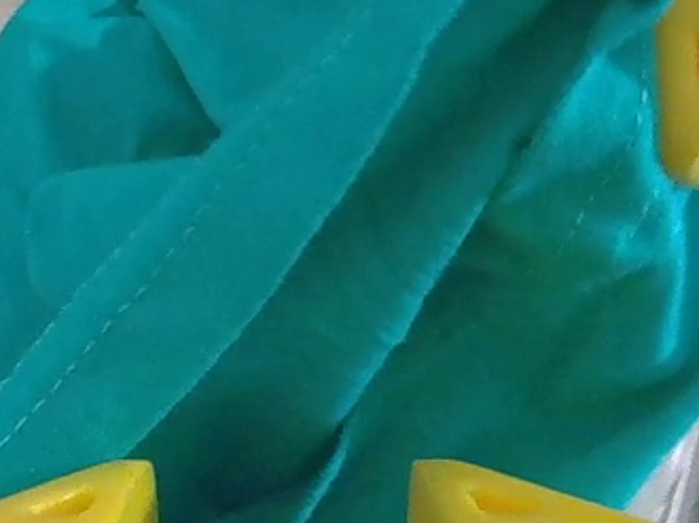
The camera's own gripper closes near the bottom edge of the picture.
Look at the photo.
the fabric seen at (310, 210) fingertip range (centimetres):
3.5
